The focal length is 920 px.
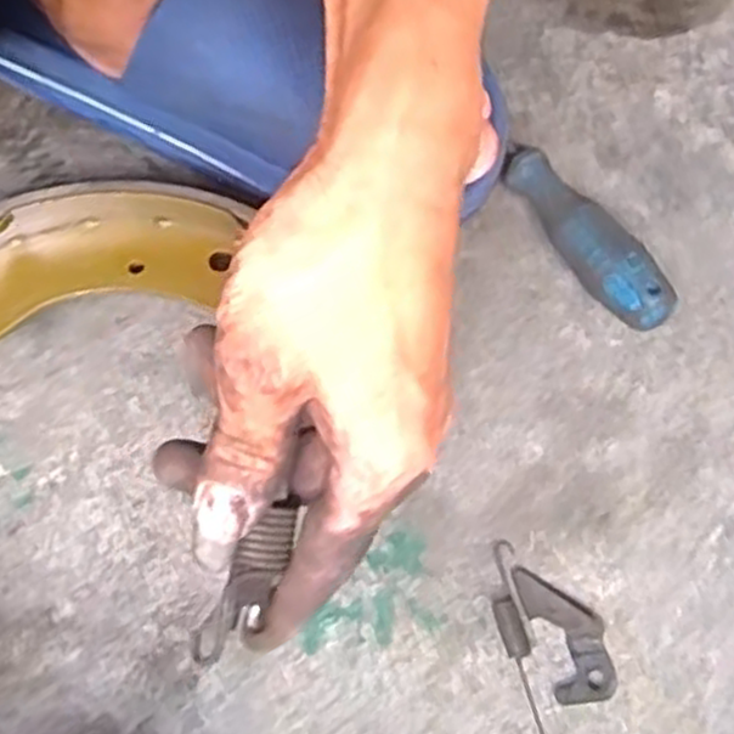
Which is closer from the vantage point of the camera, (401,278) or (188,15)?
(401,278)

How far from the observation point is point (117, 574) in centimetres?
36.2

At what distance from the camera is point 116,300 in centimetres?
40.5

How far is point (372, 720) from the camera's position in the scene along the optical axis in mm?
336

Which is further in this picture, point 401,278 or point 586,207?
point 586,207

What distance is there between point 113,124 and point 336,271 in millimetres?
242

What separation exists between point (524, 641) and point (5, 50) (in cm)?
35.0

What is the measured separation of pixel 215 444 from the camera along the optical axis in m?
0.265

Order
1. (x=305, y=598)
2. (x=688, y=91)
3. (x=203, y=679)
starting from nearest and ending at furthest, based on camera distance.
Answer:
(x=305, y=598), (x=203, y=679), (x=688, y=91)

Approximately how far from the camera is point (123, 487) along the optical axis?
1.230 ft

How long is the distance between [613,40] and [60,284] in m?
0.289

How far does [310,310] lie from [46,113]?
0.895ft

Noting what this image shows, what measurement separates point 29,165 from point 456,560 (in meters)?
0.270

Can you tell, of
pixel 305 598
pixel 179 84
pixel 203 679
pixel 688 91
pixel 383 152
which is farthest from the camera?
pixel 688 91

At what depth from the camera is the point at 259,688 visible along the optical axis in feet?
1.123

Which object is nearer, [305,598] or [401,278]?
[401,278]

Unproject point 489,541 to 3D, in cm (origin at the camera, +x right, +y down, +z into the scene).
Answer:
(4.8, 6.8, 35.9)

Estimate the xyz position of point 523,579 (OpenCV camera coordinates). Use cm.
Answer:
(5.9, 8.1, 35.0)

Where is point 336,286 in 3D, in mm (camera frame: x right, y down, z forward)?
(-8, -21, 238)

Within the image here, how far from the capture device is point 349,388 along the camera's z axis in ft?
0.797

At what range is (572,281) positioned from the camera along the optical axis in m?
0.400

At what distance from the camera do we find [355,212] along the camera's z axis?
0.238 metres

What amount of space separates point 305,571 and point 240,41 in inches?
8.60
